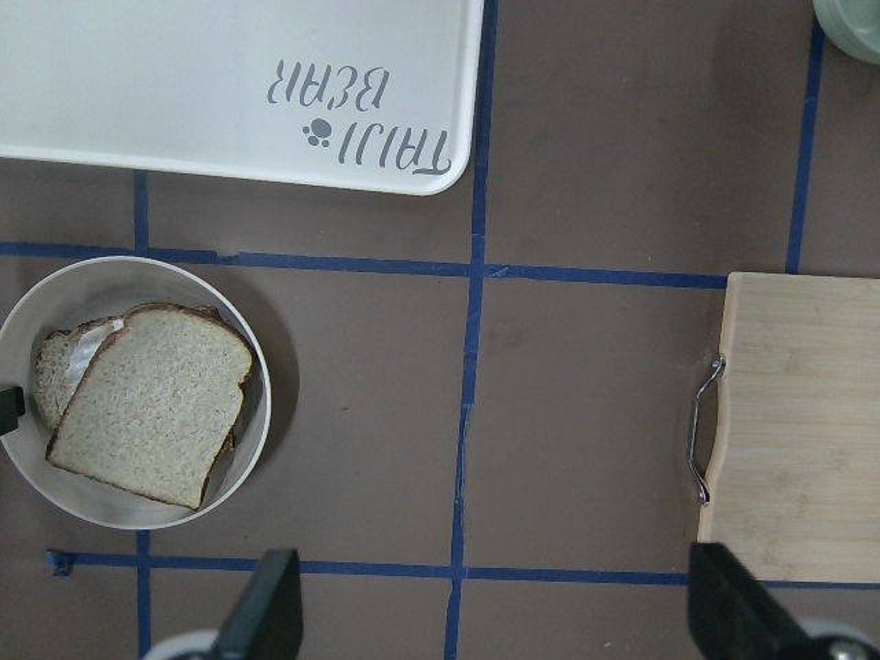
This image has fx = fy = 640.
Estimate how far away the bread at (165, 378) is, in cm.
45.0
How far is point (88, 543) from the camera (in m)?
0.496
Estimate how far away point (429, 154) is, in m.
0.457
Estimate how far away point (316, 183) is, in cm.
45.3
